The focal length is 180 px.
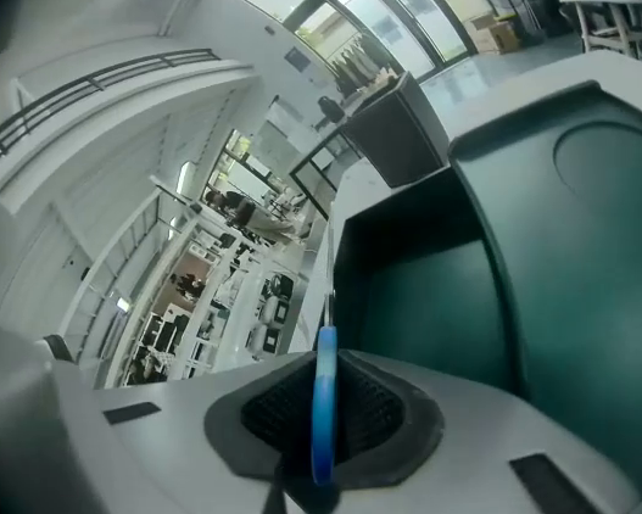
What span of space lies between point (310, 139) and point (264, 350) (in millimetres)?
3705

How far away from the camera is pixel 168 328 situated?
14.095ft

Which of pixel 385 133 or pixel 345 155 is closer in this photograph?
pixel 385 133

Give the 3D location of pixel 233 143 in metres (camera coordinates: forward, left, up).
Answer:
(4.142, 2.304, 2.967)

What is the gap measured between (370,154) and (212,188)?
21.803ft

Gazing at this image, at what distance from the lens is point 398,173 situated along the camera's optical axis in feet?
0.756

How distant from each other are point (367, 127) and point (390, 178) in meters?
0.084

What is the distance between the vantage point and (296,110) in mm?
3187

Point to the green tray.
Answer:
[601, 233]

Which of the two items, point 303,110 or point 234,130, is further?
point 234,130

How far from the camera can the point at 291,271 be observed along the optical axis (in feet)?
6.419

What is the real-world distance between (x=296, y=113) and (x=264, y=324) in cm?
385.9

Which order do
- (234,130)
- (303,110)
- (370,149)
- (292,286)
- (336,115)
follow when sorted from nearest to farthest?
(370,149), (336,115), (292,286), (303,110), (234,130)

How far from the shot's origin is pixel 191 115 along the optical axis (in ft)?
7.909

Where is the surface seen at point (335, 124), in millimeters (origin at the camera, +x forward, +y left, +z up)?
(1246, -104, 1023)

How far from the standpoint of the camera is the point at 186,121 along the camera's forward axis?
2.376 m

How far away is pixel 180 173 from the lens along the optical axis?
113.68 inches

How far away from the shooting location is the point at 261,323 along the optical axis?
179.9 cm

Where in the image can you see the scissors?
(325, 370)
